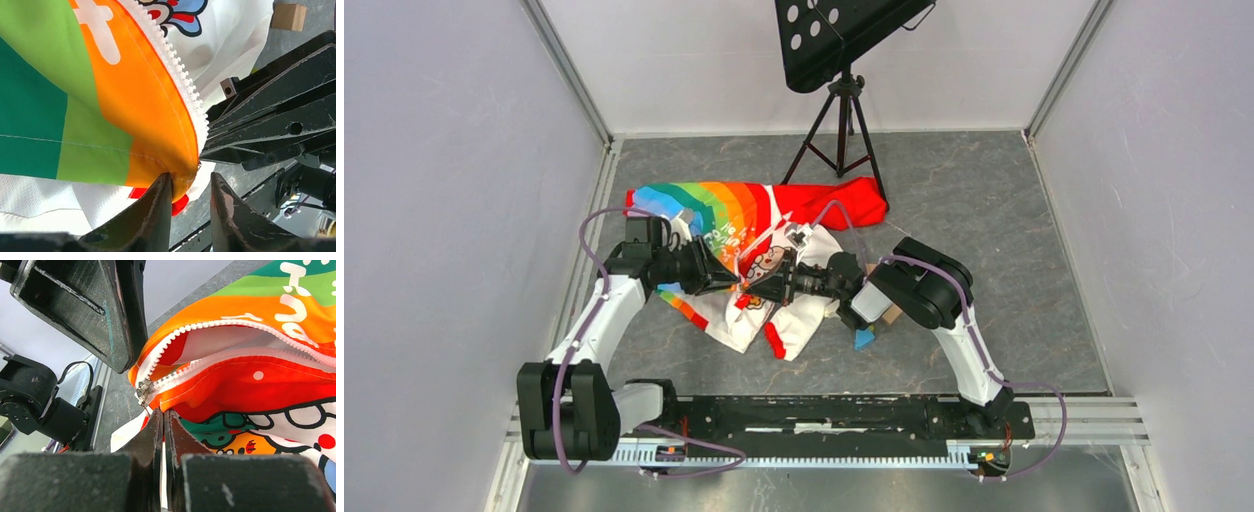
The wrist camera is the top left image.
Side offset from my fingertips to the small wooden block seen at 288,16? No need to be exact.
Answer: 12 centimeters right, roughly.
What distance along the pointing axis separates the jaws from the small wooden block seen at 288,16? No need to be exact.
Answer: I'd say 26 centimeters.
